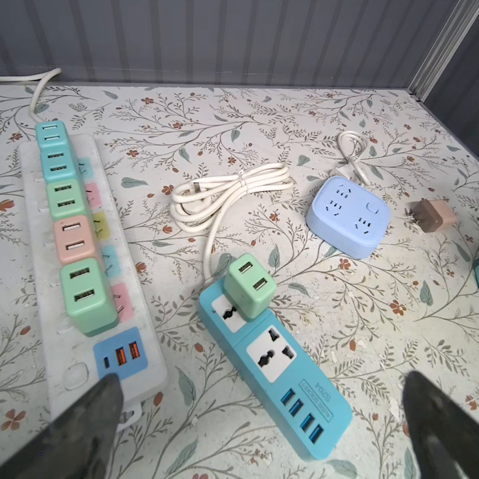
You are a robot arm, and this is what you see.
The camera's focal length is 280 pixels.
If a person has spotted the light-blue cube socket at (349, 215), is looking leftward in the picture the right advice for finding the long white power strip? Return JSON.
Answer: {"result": "yes"}
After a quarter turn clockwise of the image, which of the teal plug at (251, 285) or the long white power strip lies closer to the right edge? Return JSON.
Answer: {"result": "the teal plug"}
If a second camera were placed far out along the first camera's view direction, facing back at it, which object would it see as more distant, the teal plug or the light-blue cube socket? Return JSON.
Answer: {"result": "the teal plug"}
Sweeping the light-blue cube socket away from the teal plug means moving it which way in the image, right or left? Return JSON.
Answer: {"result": "right"}
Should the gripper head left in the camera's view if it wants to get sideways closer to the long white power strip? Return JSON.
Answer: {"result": "yes"}
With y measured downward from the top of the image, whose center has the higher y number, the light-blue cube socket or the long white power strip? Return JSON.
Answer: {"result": "the long white power strip"}
